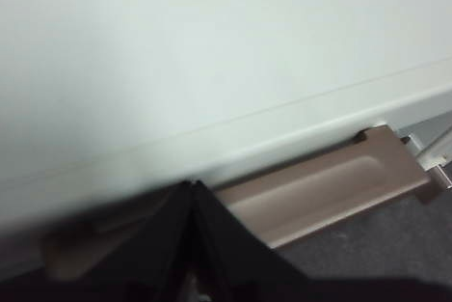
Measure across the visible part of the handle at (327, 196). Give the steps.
Real size ≈ 2.3 cm
Opposite edges: (311, 158), (337, 221)
Size in pixels = sqrt((337 - 311)^2 + (221 - 158)^2) = 68 px
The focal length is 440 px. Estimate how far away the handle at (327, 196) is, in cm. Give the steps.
Depth = focal length * real size / size in pixels = 440 * 2.3 / 68 = 14.9 cm
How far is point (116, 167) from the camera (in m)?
0.127
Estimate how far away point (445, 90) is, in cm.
17.0
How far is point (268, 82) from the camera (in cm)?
15.5
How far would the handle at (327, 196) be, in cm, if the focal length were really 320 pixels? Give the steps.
Depth = focal length * real size / size in pixels = 320 * 2.3 / 68 = 10.8 cm
